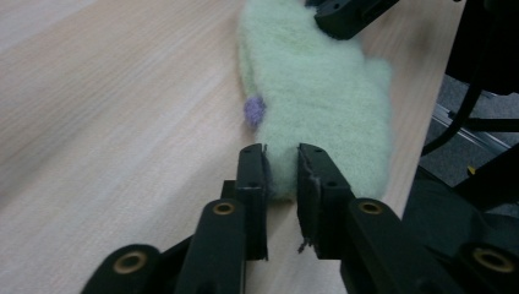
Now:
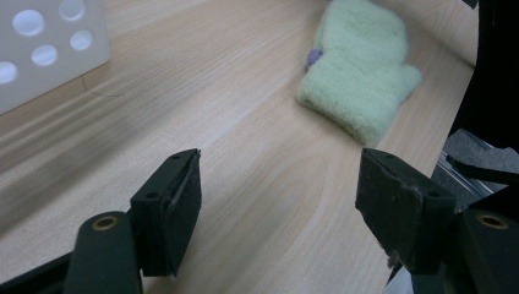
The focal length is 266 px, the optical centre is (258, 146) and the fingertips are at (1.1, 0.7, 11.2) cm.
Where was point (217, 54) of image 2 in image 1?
[116, 67]
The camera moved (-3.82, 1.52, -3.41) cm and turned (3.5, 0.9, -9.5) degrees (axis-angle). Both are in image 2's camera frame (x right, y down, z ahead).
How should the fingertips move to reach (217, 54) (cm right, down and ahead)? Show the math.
Match in image 1: (116, 67)
Lens distortion: small
Corrected for the turn = (116, 67) rotated by (-3.5, -0.9, 9.5) degrees = (127, 61)
Disparity in x = 127 - 217 = -90 px
Pixels from centre = 127 - 258 = -131 px
Depth = (focal length · move right - pixels from centre · move ahead) / disparity = (266 · (-3.82) - (-131) · (-3.41)) / (-90) = (-1016.12 - 446.71) / (-90) = -1462.83 / (-90) = 16.3 cm
Right of the camera = (x - centre x) · depth / focal length = (217 - 258) · 16.3 / 266 = -2.5 cm
Down from the camera = (y - centre y) · depth / focal length = (54 - 146) · 16.3 / 266 = -5.6 cm
From the fingertips = (right, down, depth) - fingertips = (-2.5, -5.6, 16.3) - (1.1, 0.7, 11.2) = (-3.6, -6.3, 5.1) cm
Between the fingers? no
